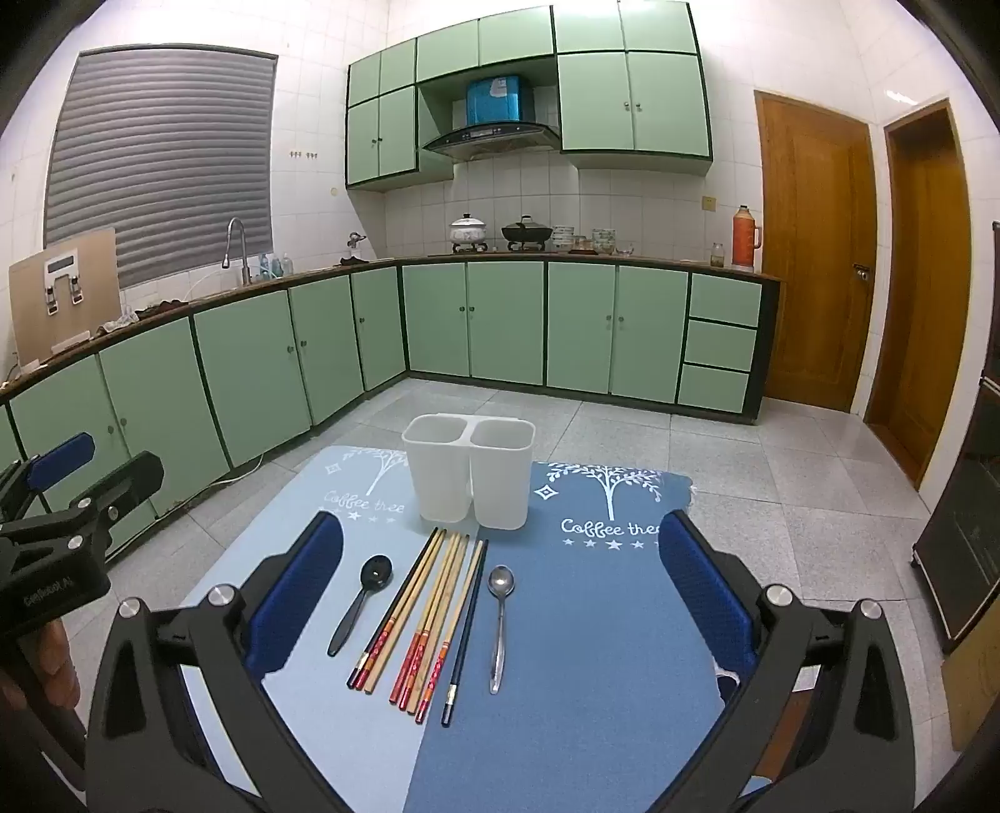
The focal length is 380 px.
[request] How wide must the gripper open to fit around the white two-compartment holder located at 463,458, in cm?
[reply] About 14.3cm.
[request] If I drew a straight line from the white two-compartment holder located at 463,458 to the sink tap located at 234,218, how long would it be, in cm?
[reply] About 186.6cm.
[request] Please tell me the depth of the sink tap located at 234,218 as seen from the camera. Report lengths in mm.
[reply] It's roughly 1372mm from the lens.
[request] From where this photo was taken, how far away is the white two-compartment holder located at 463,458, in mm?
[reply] Somewhere near 433mm.
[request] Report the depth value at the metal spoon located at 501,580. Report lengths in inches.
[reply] I'd estimate 15.1in.
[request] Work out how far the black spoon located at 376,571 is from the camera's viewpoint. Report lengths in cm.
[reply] It's about 38.2cm away.
